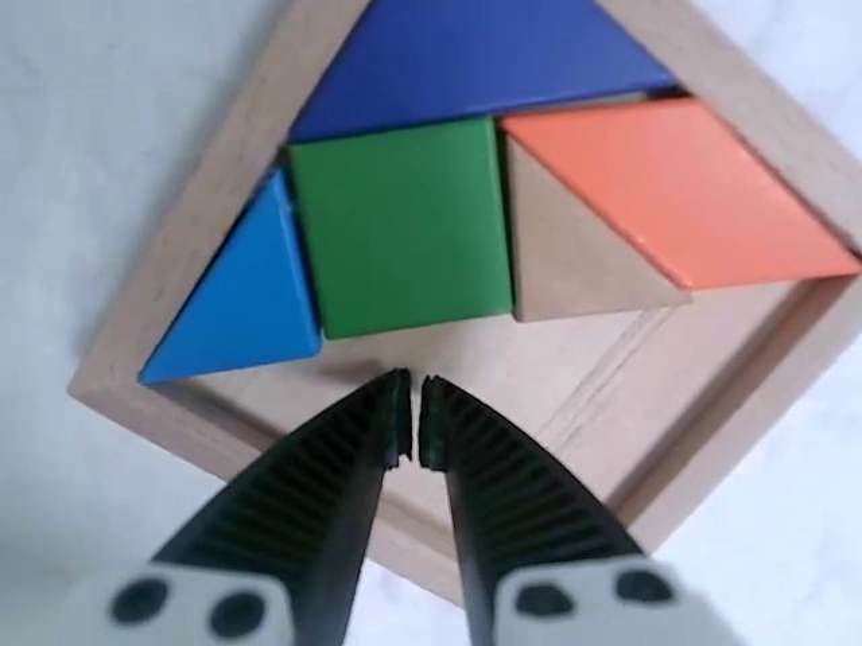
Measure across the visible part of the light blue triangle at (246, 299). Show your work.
True size ≈ 2.5 cm
Opposite edges: (207, 274), (320, 347)
Apparent size = √((320 - 207)² + (347 - 274)²) = 135 px
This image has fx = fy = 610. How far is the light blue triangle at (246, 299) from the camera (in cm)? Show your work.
Depth = focal length × true size / apparent size = 610 × 2.5 / 135 = 11.3 cm
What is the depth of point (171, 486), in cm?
13.2
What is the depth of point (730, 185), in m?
0.113
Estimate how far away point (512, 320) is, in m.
0.127
